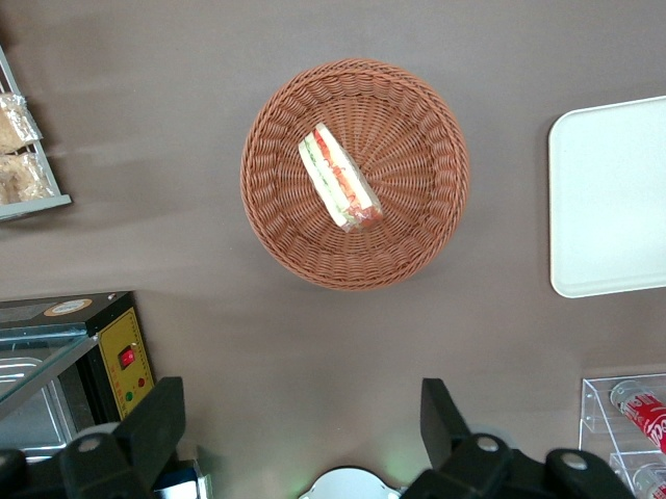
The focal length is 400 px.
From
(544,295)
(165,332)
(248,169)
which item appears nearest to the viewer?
(248,169)

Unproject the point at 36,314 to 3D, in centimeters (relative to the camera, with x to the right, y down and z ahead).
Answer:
(-42.2, 8.4, 56.6)

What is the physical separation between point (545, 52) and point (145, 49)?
52.4cm

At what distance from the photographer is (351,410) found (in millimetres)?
674

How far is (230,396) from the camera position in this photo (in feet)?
2.23

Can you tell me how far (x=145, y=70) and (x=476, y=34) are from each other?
43.9 cm

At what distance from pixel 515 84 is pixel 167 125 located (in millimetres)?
474

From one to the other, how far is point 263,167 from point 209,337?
29.2cm

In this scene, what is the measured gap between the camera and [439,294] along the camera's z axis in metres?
0.61

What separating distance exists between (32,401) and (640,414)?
2.813 feet

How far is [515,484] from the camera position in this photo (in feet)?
0.32

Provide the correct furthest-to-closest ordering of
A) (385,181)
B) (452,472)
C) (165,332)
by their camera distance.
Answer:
(165,332) → (385,181) → (452,472)

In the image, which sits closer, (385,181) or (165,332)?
(385,181)

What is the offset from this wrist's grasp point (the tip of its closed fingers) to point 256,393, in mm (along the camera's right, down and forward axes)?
(-121, 180, 510)

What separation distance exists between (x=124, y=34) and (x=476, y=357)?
68.5cm

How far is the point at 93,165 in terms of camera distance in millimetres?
581

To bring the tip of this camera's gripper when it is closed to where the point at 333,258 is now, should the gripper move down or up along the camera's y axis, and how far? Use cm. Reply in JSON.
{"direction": "up", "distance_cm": 4.8}

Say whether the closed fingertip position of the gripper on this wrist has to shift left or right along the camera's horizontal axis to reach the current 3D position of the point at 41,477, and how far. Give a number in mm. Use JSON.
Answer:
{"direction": "left", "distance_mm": 61}

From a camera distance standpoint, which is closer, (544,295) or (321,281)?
(321,281)

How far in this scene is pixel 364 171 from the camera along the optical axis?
543 millimetres

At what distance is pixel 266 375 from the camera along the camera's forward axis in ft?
2.18

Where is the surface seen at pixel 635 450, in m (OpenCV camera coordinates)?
(0.487, 0.319, 0.654)

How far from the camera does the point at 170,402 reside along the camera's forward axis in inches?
5.35

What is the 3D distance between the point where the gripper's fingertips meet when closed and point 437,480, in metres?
0.09

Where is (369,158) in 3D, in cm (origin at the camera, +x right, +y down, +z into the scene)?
(4.5, -12.9, 53.8)

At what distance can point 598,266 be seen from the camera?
58.5 cm

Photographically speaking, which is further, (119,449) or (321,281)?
(321,281)
